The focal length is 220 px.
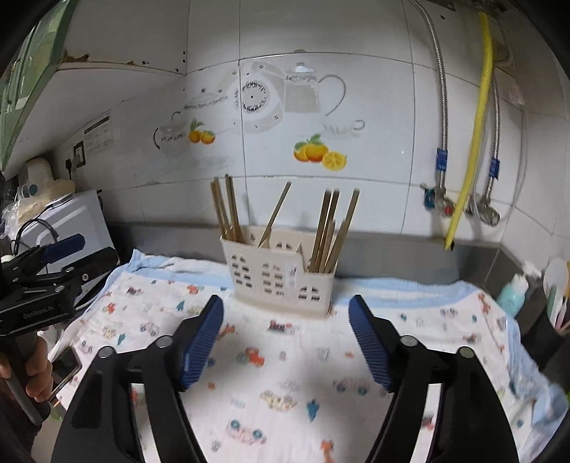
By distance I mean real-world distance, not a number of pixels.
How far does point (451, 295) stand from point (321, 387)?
0.36 m

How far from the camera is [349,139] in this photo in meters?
0.36

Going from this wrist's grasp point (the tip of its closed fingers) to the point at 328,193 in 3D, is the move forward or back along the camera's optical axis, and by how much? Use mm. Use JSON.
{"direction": "forward", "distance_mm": 111}

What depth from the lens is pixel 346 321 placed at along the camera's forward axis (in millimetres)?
376

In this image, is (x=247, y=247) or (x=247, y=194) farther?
(x=247, y=194)

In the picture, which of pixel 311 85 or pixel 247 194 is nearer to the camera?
pixel 311 85

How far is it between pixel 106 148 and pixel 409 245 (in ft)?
2.74

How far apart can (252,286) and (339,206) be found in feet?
0.75

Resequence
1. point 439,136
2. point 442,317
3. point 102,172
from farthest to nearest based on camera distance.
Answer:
point 102,172
point 442,317
point 439,136

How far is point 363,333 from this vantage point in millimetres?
95

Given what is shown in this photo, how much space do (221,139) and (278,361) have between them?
42.2 centimetres

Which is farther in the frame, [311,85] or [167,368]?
[311,85]

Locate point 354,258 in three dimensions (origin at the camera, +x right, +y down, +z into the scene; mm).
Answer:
(148, 33, 447)

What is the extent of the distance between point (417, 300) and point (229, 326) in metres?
0.39

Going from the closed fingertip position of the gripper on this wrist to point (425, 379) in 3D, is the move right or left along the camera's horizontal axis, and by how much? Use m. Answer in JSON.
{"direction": "right", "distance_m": 0.048}

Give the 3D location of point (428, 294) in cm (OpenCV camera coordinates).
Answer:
(32.4, 11.7, 40.9)

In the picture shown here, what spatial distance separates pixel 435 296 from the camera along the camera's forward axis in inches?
15.64

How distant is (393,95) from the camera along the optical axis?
298mm

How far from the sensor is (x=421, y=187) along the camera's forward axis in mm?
368

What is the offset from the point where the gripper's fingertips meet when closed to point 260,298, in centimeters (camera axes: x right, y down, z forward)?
(-4.5, 6.8, 26.9)

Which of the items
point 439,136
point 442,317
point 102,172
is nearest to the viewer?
point 439,136

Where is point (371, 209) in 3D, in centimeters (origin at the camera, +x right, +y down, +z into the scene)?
(17.4, -6.6, 41.5)

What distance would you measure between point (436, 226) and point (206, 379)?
0.53m

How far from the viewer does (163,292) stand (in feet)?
1.46

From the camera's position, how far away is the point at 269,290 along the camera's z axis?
1.242 ft

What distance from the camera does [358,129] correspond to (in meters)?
0.35

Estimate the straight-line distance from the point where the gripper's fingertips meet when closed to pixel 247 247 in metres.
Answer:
0.23
